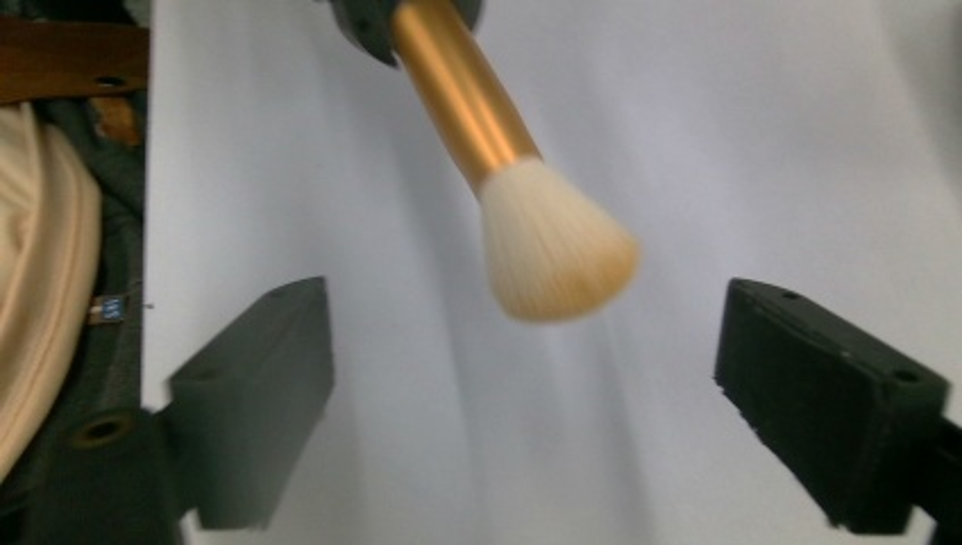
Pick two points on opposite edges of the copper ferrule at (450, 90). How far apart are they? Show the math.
True size ≈ 1.6 cm
Edge pixels: (424, 106), (489, 68)
Size in the image = √((489 − 424)² + (106 − 68)²) = 75 px
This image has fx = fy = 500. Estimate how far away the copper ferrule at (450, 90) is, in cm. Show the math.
Distance from the camera = focal length × true size ÷ size in the image = 500 × 1.6 ÷ 75 = 10.7 cm
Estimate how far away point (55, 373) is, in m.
0.21
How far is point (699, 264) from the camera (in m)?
0.16
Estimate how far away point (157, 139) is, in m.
0.18
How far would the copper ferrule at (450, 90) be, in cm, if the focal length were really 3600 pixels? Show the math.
Distance from the camera = focal length × true size ÷ size in the image = 3600 × 1.6 ÷ 75 = 76.8 cm
